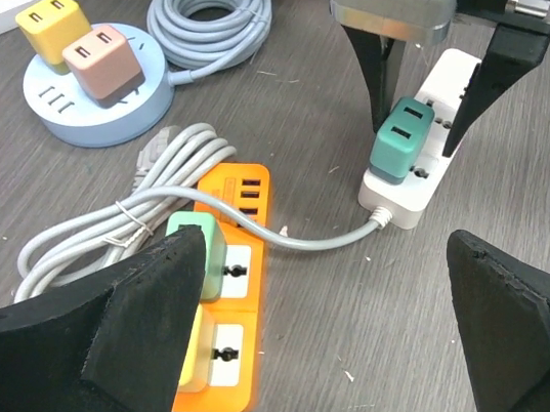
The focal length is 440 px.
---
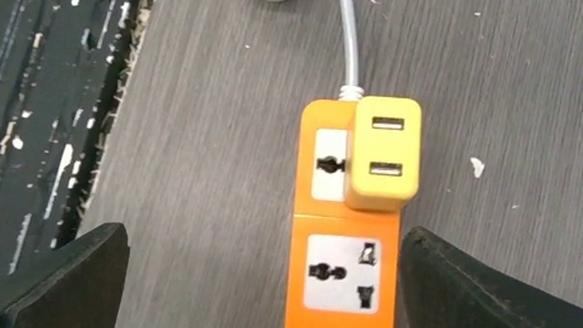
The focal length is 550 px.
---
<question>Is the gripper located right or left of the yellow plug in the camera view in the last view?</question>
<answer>Left.</answer>
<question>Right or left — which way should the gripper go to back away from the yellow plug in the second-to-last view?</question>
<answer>Right.</answer>
